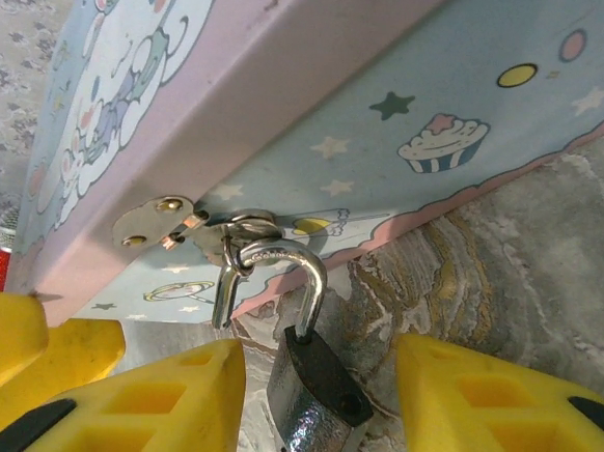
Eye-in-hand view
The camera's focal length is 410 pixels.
hand left of the metal hasp at pixel <156, 219>?
a. Yes
b. No

b

Horizontally in the photo, is the path from the padlock at pixel <316, 386> to the metal hasp at pixel <156, 219> to the right or to the left?
a. left
b. right

a

If someone slid the padlock at pixel <316, 386> over to the metal hasp at pixel <156, 219>, would it travel up or down in the frame?
a. up
b. down

a

